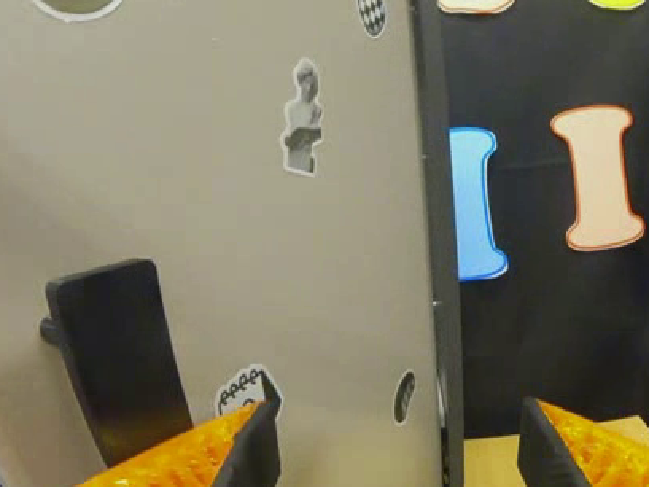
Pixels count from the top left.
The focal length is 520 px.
How long would a straight line from the surface at (535,325) to the surface at (646,126) be? [inches] Leave out the unit.
19.5
Estimate how far from the lens the surface at (522,163) is. [inches] Leave out the unit.
33.4
Depth ordering question: the surface at (431,153) in front of the surface at (484,435) relative to the camera? Write 1 for yes and 0 for no.
1
Give me the depth of the surface at (535,325). [inches] Leave out the unit.
34.5
Judging from the image, how far is the surface at (431,153) from the surface at (622,66)? [inches] Leave out the unit.
28.9
Can you tell how far the surface at (646,126) is from the camera? [inches] Leave out the unit.
32.3
Estimate the distance from the camera to the surface at (503,83). [inches] Leave out the unit.
33.0
